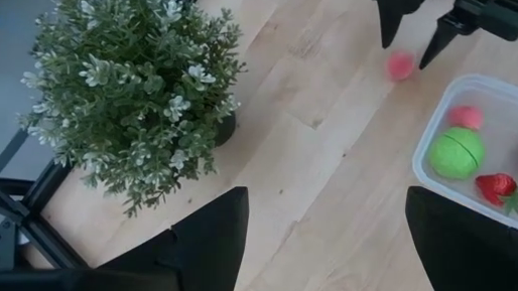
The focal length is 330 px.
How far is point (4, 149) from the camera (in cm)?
148.9
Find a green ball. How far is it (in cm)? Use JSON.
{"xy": [457, 149], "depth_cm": 31.5}
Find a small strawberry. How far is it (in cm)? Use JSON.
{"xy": [497, 185], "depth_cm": 31.2}
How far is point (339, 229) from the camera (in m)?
0.363
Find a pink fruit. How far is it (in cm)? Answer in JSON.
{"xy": [466, 115], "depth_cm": 33.5}
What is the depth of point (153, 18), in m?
0.258
